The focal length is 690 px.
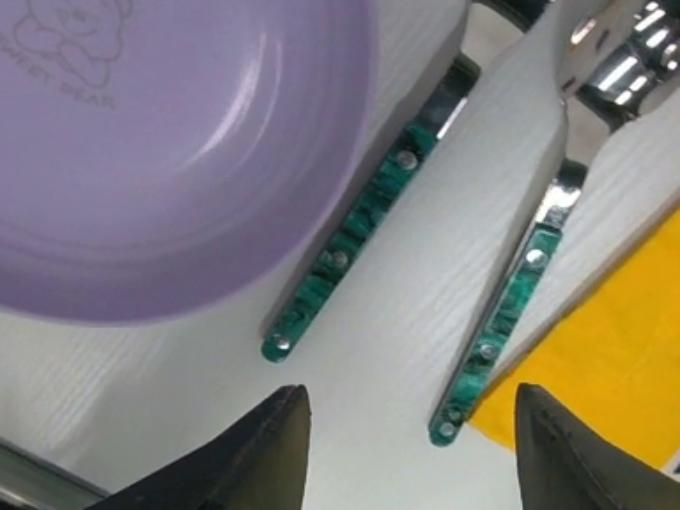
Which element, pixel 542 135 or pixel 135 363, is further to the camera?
pixel 135 363

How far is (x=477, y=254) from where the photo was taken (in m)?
0.265

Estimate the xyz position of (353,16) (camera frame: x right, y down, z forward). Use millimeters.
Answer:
(5, -76, 230)

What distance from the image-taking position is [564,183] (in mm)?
243

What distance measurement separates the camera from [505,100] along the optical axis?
23.8 centimetres

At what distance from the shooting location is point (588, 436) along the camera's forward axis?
105 millimetres

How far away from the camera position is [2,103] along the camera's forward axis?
0.798 ft

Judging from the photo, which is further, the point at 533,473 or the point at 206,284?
the point at 206,284

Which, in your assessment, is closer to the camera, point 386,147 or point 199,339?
point 386,147

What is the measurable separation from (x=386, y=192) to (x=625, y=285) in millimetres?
104

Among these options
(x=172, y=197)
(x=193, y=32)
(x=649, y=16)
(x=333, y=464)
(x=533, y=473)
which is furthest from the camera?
(x=333, y=464)

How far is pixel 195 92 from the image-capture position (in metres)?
0.243

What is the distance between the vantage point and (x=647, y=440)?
0.986 ft

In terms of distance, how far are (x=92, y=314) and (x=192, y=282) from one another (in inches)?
1.50

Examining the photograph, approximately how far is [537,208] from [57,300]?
0.178 meters

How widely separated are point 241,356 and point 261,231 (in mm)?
70

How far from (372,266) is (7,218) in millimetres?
130

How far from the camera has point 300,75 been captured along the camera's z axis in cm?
23.8

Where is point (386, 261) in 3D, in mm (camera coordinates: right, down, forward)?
(19, 3, 269)

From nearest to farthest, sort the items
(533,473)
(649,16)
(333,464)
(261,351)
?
(533,473) < (649,16) < (261,351) < (333,464)

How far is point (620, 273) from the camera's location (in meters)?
0.263

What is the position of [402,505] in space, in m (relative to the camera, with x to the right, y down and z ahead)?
(0.031, 0.123, 0.329)

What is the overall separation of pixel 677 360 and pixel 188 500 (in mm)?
254
